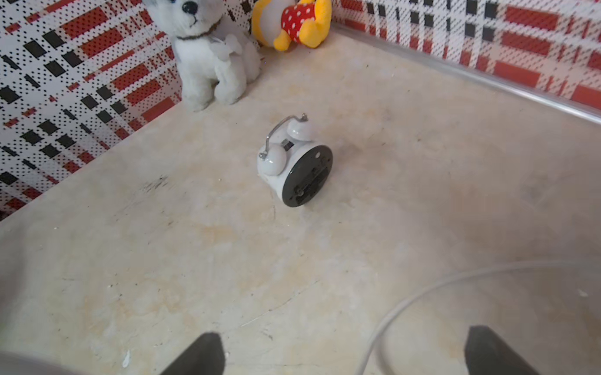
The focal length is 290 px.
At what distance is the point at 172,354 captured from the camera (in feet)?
1.075

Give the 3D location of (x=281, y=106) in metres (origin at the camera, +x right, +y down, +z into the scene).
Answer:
(-0.028, -0.136, 0.533)

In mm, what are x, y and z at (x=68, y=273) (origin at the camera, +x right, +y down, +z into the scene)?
(-318, 113, 459)

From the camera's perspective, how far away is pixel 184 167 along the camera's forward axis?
0.518 metres

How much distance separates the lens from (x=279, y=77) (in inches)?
23.27

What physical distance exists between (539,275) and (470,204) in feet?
0.296

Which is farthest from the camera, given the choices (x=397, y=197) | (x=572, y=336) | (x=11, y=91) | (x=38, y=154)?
(x=38, y=154)

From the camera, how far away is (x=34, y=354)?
39.4 cm

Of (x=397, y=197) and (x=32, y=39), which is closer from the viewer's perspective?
(x=397, y=197)

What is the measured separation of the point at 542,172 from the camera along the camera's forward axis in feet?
0.949

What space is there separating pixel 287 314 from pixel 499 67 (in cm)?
45.8

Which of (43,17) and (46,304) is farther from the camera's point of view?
(43,17)

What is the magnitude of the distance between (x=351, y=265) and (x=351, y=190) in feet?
0.313

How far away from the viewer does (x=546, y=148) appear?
305 mm

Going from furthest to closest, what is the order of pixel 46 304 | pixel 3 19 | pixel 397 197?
pixel 3 19 > pixel 46 304 > pixel 397 197

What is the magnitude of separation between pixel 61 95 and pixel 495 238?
0.745m

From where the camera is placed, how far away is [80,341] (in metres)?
0.380

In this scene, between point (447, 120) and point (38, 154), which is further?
point (38, 154)

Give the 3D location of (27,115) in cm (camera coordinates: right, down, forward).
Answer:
(-48.0, -12.0, 60.0)

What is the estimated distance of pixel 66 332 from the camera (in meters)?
0.397

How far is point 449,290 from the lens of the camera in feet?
0.849

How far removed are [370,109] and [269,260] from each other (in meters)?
0.261

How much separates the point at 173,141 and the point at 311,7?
0.357 m
